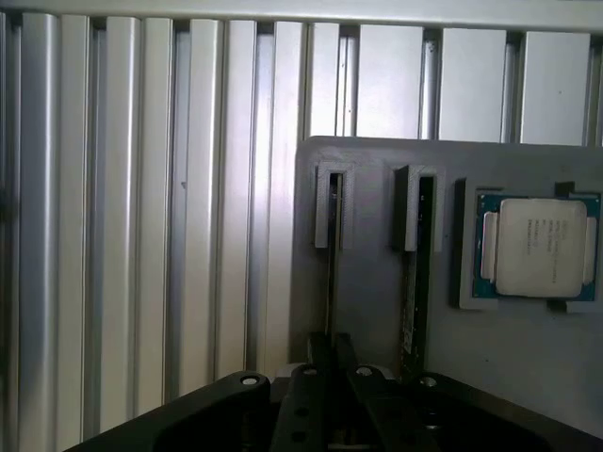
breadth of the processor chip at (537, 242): 2.0 inches
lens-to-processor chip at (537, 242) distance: 6.1 inches
